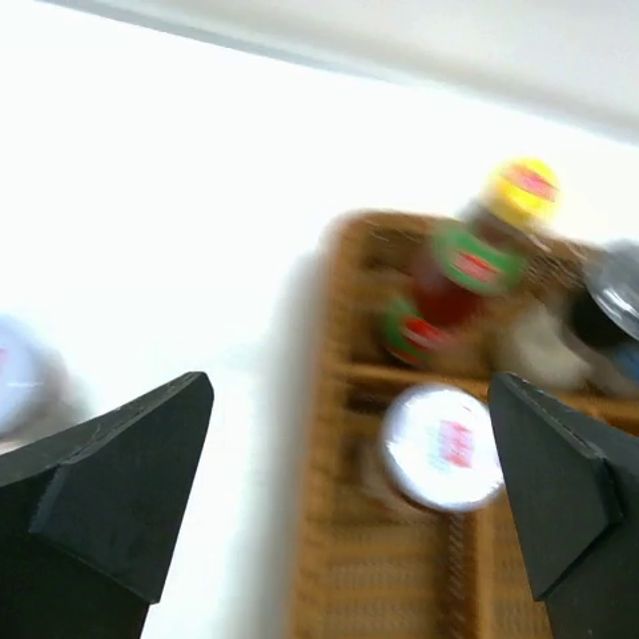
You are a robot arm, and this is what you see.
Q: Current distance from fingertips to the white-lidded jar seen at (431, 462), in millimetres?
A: Something like 126 millimeters.
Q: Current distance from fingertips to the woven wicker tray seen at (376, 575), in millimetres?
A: Something like 218 millimeters.
